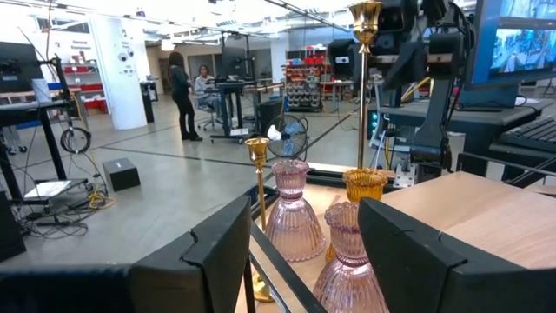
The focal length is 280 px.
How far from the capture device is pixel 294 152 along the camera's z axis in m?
3.227

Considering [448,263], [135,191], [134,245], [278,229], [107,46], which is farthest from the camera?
[107,46]

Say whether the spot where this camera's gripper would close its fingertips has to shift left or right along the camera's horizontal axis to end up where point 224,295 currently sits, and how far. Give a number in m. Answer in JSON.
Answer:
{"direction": "left", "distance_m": 0.025}

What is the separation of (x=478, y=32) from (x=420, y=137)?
0.353 m

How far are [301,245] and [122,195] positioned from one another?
276.5 cm

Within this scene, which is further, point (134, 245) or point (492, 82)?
point (134, 245)

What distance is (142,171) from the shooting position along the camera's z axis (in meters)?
3.088

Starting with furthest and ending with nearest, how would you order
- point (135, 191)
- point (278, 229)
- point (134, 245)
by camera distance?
1. point (135, 191)
2. point (134, 245)
3. point (278, 229)

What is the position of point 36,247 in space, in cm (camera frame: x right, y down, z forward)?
(-176.6, 63.8, 200.7)

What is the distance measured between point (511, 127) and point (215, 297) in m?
1.035

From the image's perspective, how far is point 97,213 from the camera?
92.86 inches

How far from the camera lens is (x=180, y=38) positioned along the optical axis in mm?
4727

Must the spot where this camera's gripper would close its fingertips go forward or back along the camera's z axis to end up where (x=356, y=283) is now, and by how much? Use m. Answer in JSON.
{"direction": "forward", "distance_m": 0.079}

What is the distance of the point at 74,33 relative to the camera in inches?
170.02

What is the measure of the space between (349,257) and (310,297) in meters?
0.041

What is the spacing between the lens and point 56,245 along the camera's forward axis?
200.6 centimetres

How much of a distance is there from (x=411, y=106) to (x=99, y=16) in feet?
15.267

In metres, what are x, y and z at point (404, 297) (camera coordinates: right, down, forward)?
(0.034, 0.038, 0.076)

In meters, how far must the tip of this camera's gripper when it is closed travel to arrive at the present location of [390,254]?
0.036

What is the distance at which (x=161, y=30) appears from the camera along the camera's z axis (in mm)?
4663

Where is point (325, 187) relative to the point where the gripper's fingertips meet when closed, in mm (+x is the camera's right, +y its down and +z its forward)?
(95, 48, 551)

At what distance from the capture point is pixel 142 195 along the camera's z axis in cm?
258.2

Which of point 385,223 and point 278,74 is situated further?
point 278,74

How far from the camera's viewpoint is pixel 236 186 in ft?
8.445

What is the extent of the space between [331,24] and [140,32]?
124.44 inches

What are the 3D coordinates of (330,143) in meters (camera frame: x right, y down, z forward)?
(0.599, -0.190, 3.373)

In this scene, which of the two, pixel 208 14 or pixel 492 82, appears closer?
pixel 492 82
